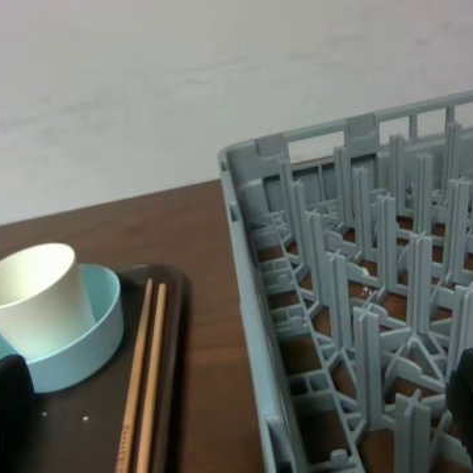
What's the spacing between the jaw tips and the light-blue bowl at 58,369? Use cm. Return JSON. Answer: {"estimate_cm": 26.2}
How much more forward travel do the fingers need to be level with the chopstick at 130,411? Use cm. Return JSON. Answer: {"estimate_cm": 14.2}
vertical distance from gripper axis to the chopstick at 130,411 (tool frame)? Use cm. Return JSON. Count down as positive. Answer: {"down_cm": 16.1}
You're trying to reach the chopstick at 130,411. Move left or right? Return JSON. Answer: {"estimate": "left"}
